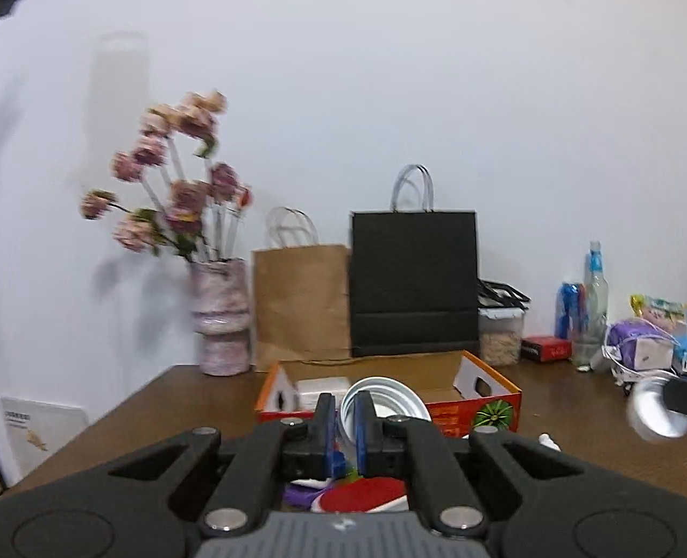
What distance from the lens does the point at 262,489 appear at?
67 mm

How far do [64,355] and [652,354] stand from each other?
1.45 meters

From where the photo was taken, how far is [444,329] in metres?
0.79

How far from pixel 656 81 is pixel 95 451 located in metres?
1.60

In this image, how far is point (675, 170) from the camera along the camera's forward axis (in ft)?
2.78

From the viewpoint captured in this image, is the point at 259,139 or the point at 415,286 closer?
the point at 415,286

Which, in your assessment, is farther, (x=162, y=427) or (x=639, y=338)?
(x=639, y=338)

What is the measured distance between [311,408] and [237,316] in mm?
300

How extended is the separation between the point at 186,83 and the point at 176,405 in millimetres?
764

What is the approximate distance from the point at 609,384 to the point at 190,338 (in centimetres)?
93.6

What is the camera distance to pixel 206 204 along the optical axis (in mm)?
715

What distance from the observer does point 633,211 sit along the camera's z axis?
2.839ft

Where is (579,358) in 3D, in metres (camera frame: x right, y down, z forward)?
(0.511, 0.164, 0.748)

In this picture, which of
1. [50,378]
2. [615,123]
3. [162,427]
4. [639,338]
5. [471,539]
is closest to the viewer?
[471,539]

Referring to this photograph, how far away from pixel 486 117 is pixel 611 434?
2.423ft

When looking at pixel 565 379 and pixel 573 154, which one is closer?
pixel 565 379

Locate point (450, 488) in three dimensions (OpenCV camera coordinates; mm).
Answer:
(20, 39, 66)

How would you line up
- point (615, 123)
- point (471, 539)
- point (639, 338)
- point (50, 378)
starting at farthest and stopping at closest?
point (50, 378) > point (615, 123) > point (639, 338) > point (471, 539)

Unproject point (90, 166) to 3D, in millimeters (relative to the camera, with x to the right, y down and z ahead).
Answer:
(-681, -315, 898)

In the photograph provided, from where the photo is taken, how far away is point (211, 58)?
2.857 feet

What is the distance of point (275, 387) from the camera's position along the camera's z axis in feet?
1.85

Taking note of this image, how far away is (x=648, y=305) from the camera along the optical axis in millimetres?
812

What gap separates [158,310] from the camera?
36.41 inches
